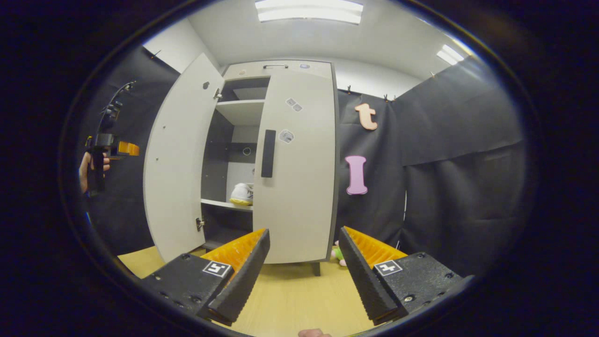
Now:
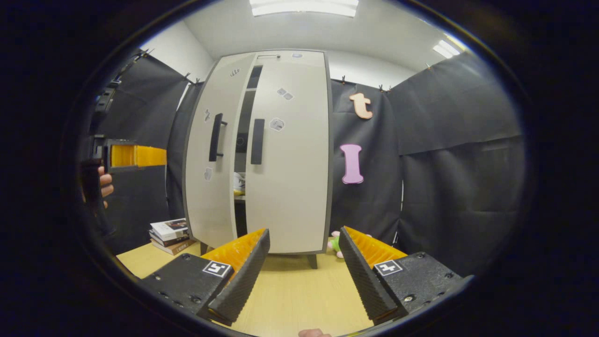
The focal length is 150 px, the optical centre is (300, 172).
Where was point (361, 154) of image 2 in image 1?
[366, 165]
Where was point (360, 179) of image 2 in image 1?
[364, 189]
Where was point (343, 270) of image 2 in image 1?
[345, 277]
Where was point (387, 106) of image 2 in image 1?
[392, 117]
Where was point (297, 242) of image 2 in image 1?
[302, 251]
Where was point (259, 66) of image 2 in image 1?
[267, 77]
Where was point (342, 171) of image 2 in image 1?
[346, 182]
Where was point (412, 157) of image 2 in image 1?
[416, 168]
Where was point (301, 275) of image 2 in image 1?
[304, 282]
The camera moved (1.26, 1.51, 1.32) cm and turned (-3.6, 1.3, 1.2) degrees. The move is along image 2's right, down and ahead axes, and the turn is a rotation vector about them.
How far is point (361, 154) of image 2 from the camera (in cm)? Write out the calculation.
Same point in image 1: (366, 165)
Lens distortion: small
With the camera's turn undone = (366, 165) rotated by (3.6, -1.3, -1.2) degrees = (362, 154)
Parallax in x = 362 - 361 = 1 px, too small to triangulate
Estimated depth ~ 105.8 cm
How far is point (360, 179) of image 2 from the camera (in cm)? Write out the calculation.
Same point in image 1: (364, 189)
Lens distortion: small
With the camera's turn undone = (364, 189) rotated by (3.6, -1.3, -1.2) degrees = (360, 178)
Parallax in y = 178 - 179 = -1 px, too small to triangulate
Estimated depth ~ 102.8 cm
